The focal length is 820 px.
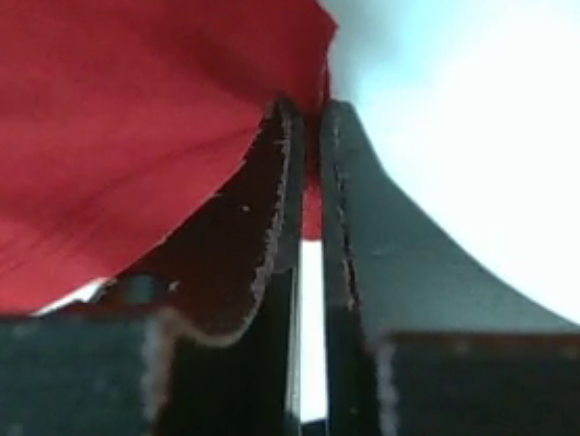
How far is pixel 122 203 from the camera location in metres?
0.212

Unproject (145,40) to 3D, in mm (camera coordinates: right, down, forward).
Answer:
(-32, -39, 173)

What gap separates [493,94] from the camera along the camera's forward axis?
0.172m

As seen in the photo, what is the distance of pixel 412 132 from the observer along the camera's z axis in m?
0.183

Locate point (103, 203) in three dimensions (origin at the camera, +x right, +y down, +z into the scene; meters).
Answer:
(-0.049, -0.005, 0.214)

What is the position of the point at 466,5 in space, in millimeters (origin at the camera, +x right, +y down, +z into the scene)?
(35, -43, 153)

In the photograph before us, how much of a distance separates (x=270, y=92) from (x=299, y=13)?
0.81 inches

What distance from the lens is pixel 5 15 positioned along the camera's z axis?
176mm

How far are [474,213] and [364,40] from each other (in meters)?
0.064

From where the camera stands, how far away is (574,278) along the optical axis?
219mm

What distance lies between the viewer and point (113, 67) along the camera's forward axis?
0.180 metres

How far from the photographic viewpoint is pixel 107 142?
19.5 cm

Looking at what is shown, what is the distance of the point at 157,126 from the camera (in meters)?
0.188

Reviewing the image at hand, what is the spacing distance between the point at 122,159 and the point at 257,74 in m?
0.049

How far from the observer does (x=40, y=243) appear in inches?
9.01
